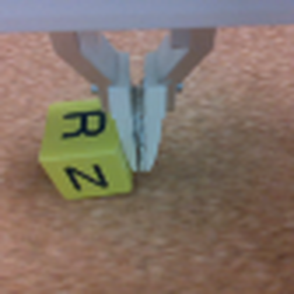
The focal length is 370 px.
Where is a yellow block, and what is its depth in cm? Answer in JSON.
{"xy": [82, 152], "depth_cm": 15.4}
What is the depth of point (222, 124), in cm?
21.2
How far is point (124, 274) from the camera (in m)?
0.16
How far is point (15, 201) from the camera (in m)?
0.18
